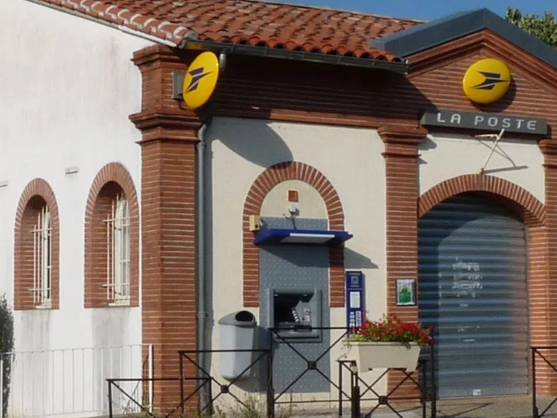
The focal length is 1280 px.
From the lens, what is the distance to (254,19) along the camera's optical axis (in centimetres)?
1674

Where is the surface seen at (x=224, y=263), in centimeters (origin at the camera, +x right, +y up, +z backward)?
(-63, -64, -1496)

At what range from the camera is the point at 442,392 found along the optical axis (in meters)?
17.0

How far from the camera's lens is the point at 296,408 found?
15014mm

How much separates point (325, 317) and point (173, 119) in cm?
312

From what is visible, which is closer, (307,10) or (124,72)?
(124,72)

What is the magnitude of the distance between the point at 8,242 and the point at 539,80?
25.7 feet

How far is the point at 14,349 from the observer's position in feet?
60.2

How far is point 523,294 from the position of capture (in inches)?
695

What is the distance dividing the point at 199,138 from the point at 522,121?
191 inches

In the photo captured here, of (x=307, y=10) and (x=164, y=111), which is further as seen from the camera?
(x=307, y=10)

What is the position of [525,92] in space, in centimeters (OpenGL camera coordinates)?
(335, 158, -1750)

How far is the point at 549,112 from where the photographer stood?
693 inches

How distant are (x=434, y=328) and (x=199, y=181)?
13.6 feet

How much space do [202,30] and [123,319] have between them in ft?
11.8

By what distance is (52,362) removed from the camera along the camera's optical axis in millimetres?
16196

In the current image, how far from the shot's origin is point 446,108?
16.7 meters

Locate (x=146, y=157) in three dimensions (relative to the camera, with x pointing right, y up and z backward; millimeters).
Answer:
(-1513, 596, -14714)

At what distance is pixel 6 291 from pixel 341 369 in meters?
7.15

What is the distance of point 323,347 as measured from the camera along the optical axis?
51.4 ft

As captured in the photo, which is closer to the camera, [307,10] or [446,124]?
[446,124]
